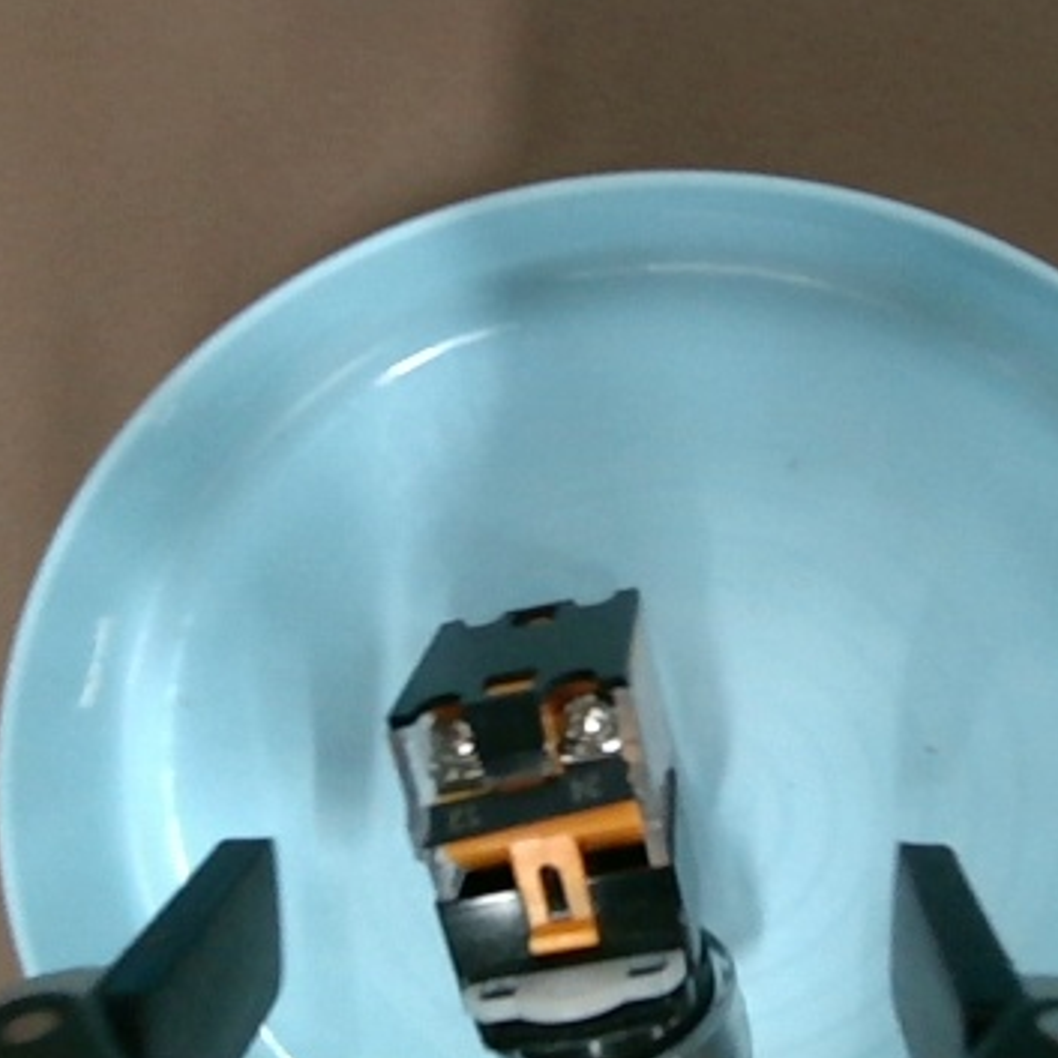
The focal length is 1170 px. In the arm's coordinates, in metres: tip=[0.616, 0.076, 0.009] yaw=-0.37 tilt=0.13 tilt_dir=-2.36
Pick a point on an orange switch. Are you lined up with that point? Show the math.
Orange switch: pixel (558, 855)
Spot straight below the gripper: (586, 919)
Gap right in the picture ≈ 0.000 m
Gap up in the picture ≈ 0.024 m
Picture right, in the arm's axes = (cos(yaw), sin(yaw)) = (cos(-0.37), sin(-0.37)) = (0.932, -0.362)
Picture up, in the arm's axes = (-sin(yaw), cos(yaw)) = (0.362, 0.932)
Move = gap right × picture right + gap up × picture up = 0.000 × (0.932, -0.362) + 0.024 × (0.362, 0.932) = (0.009, 0.022) m
New position = tip + move = (0.616, 0.076) + (0.009, 0.022) = (0.625, 0.098) m
Distance to move = √(0.009² + 0.022²) = 0.024 m
Lined up (within 0.02 m)? 0.024 ≥ 0.02, so no
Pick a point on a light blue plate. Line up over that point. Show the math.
Light blue plate: pixel (1014, 529)
Spot straight below the gripper: (586, 919)
Gap right in the picture ≈ 0.059 m
Gap up in the picture ≈ 0.055 m
Picture right, in the arm's axes = (cos(yaw), sin(yaw)) = (cos(-0.37), sin(-0.37)) = (0.932, -0.362)
Picture up, in the arm's axes = (-sin(yaw), cos(yaw)) = (0.362, 0.932)
Move = gap right × picture right + gap up × picture up = 0.059 × (0.932, -0.362) + 0.055 × (0.362, 0.932) = (0.075, 0.030) m
New position = tip + move = (0.616, 0.076) + (0.075, 0.030) = (0.691, 0.106) m
Distance to move = √(0.075² + 0.030²) = 0.081 m
Lined up before the move (within 0.02 m)? 0.081 ≥ 0.02, so no
